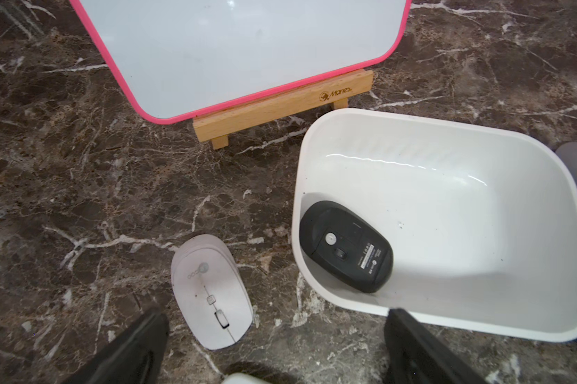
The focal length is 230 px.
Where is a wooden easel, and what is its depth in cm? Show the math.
Pixel: (330, 91)
Edges: (197, 135), (372, 84)
Apparent span = √((372 − 197)² + (135 − 84)²) = 182 px
True span ≈ 18.6 cm
Depth = focal length × true span / apparent span = 230 × 18.6 / 182 = 23.5 cm
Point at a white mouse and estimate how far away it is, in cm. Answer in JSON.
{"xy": [208, 286], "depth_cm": 20.7}
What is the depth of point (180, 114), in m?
0.23
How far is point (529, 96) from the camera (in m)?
0.31
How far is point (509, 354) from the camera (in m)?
0.22
